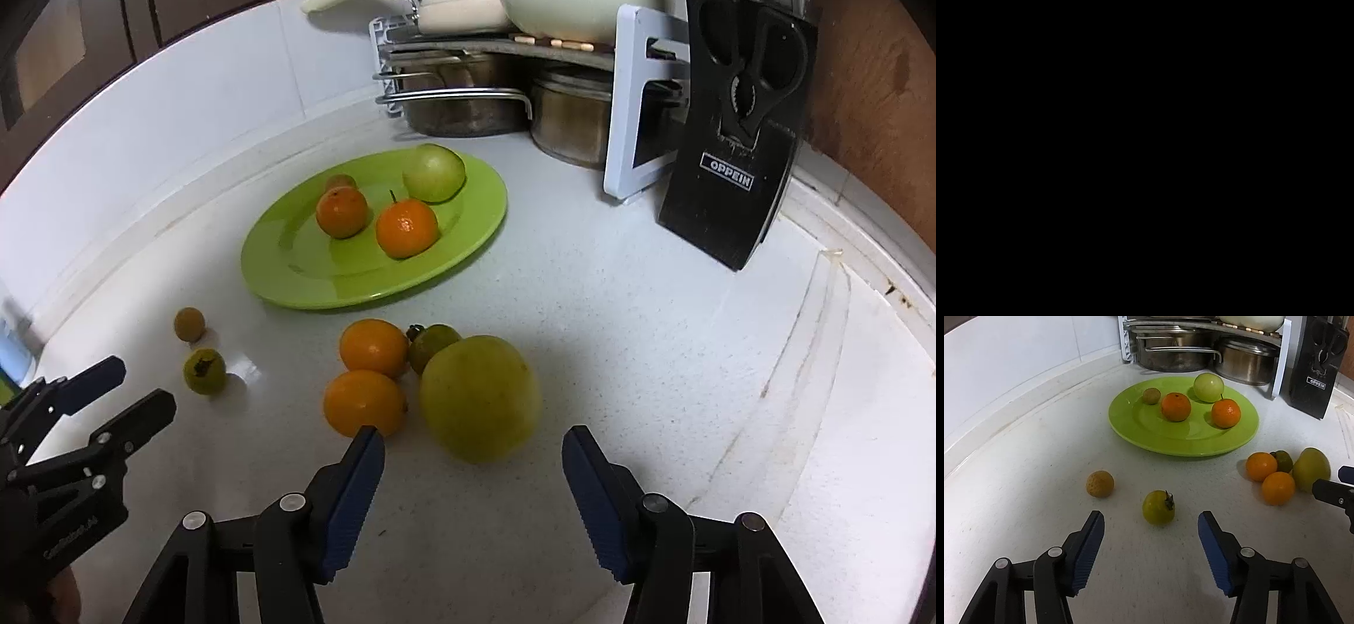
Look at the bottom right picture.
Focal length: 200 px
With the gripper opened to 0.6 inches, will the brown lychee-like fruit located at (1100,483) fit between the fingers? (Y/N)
N
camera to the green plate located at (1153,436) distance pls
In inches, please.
9.1 inches
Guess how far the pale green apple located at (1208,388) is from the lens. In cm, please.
27.7 centimetres
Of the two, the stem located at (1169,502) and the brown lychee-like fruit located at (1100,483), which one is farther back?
the brown lychee-like fruit
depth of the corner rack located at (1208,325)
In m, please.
0.297 metres
